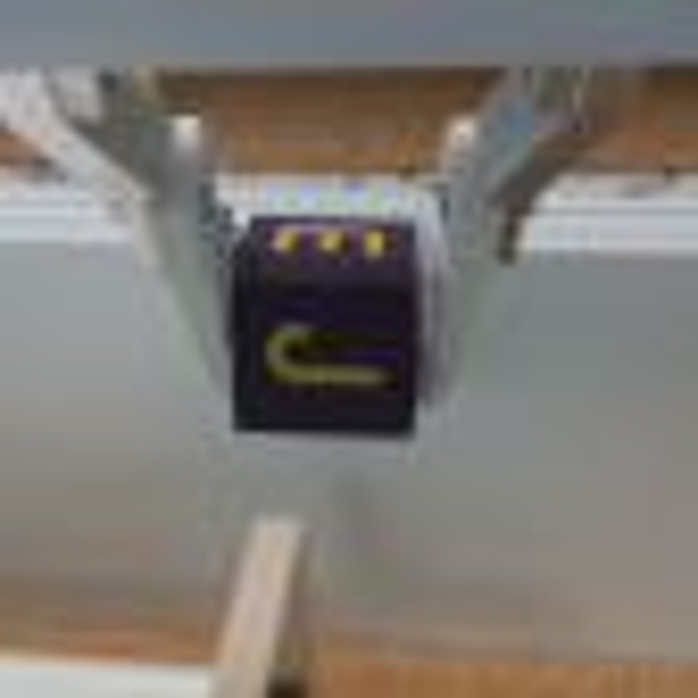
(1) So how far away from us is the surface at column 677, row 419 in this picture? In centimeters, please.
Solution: 32.9 cm
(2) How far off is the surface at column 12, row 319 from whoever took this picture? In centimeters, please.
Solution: 33.6 cm
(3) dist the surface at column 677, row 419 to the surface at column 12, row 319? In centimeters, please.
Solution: 25.4 cm
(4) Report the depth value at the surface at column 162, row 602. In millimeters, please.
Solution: 438 mm
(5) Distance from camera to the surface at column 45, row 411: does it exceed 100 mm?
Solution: yes
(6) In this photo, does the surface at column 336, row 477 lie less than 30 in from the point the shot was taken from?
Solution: yes
